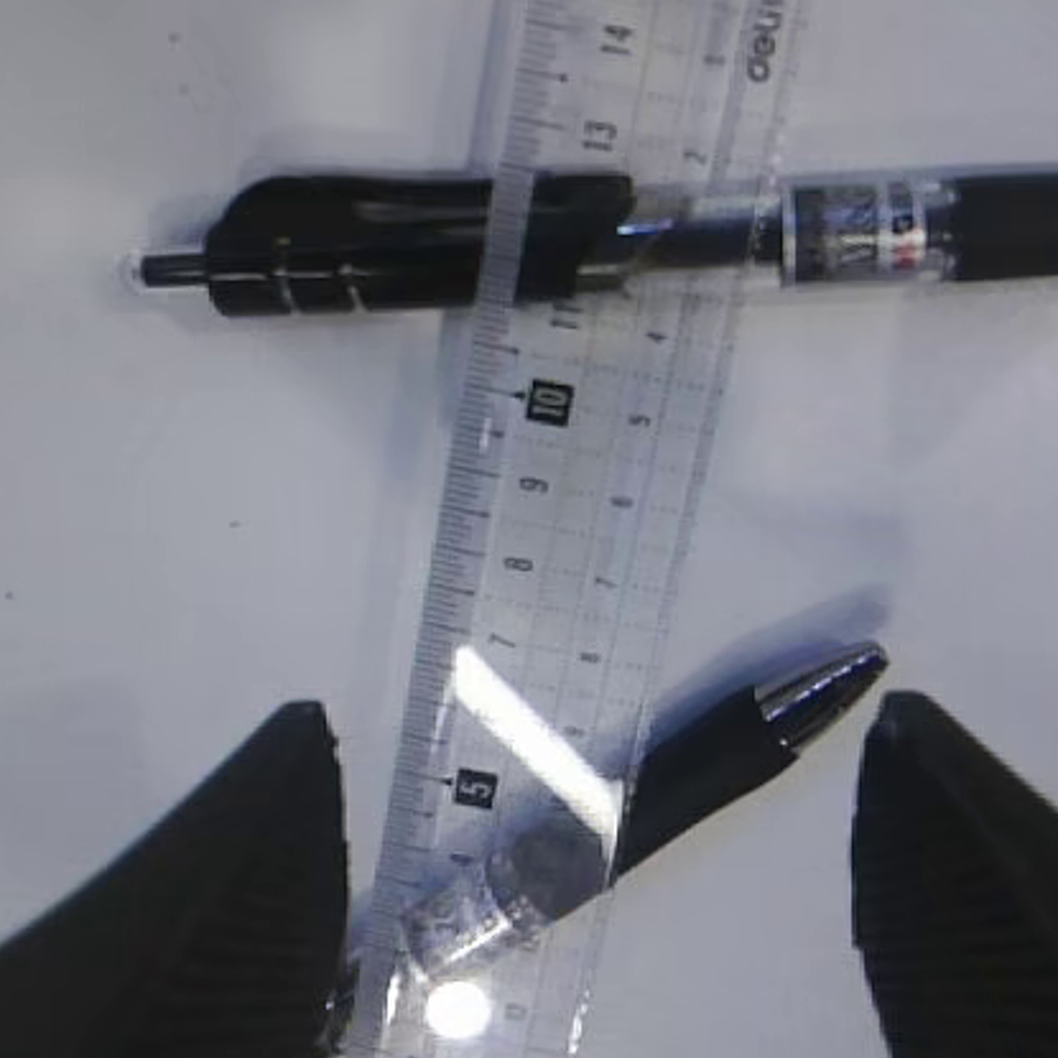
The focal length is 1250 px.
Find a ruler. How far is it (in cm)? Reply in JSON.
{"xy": [643, 54], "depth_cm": 13.8}
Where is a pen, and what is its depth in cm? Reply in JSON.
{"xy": [304, 240], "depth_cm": 14.2}
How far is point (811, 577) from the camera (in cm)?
15.7
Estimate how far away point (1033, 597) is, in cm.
15.6
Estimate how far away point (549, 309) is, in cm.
14.1
